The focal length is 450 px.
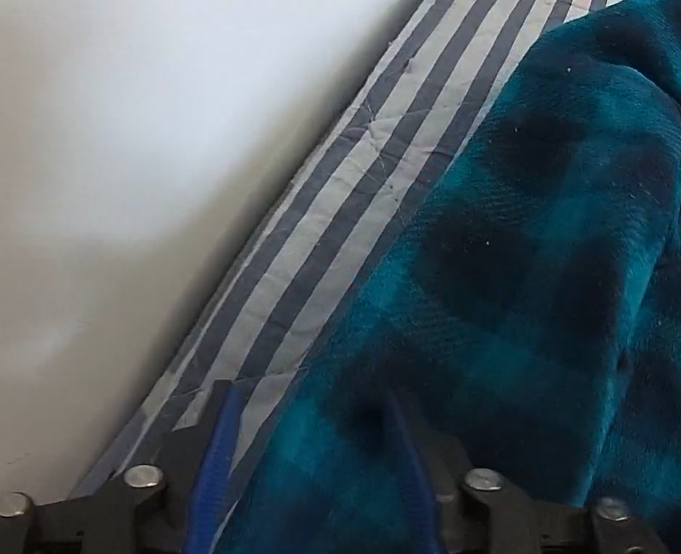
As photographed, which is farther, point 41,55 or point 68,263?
point 68,263

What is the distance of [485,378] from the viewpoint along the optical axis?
0.124 m

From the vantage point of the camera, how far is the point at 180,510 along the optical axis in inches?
2.70

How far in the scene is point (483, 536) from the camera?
2.65 inches

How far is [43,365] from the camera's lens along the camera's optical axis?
7.34 inches

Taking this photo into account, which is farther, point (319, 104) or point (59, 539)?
point (319, 104)

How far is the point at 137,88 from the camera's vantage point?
0.512 feet

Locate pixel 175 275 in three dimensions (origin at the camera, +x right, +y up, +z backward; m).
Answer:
(-0.088, 0.000, -0.228)

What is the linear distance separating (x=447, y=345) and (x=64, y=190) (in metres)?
0.157

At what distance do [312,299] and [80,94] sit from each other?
125mm

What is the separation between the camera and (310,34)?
0.210 meters

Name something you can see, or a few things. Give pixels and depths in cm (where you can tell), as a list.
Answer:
- white wall (9, 96): 11.5 cm
- blue-and-white striped quilt (375, 118): 19.0 cm
- teal-and-navy checked fleece garment (630, 294)

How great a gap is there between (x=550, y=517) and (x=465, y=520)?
21mm

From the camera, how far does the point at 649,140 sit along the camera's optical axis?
129mm

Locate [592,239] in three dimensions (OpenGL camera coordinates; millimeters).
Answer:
(77, 11, -120)

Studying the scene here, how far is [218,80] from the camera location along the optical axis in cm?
18.6

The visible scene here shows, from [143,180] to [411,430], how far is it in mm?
157

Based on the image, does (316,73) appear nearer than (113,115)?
No
